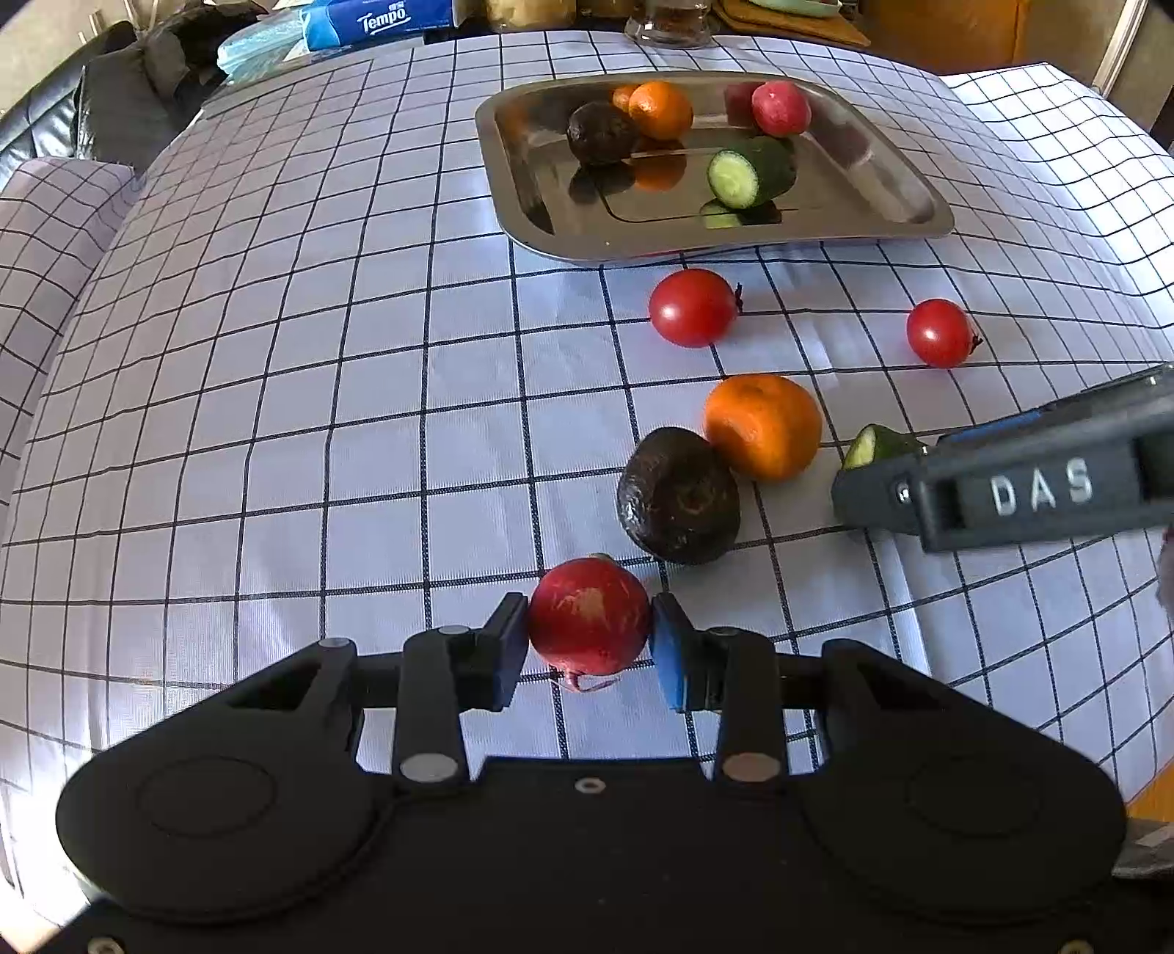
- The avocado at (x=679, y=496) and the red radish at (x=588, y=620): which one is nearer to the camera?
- the red radish
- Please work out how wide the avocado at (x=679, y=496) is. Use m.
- 0.044 m
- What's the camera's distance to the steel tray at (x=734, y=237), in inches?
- 8.5 in
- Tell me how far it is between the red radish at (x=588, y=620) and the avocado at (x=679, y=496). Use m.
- 0.051 m
